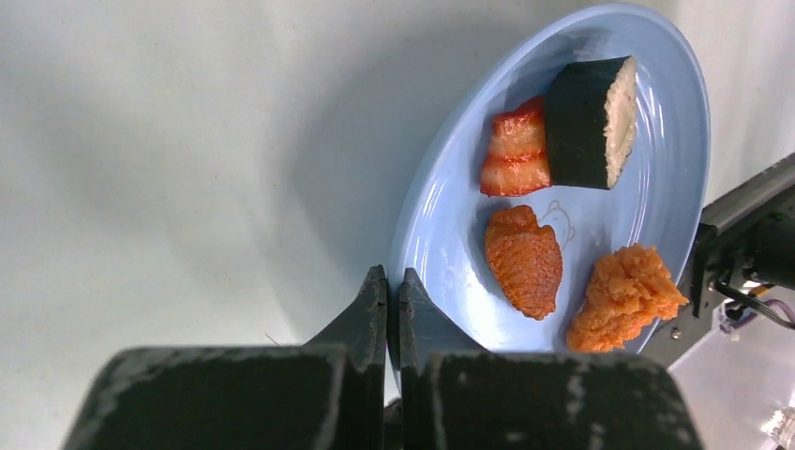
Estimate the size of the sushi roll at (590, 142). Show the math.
Real size: about 4.6 cm
Edge pixels: (590, 61), (590, 187)
Size in pixels = 187 - 61 = 126 px
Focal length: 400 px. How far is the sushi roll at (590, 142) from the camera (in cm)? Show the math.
Depth = focal length * real size / size in pixels = 400 * 4.6 / 126 = 14.6 cm
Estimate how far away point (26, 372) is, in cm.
12.7
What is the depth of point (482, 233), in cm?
17.1
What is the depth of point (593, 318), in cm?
21.4
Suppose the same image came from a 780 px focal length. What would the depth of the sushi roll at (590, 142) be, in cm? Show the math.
Depth = focal length * real size / size in pixels = 780 * 4.6 / 126 = 28.5 cm
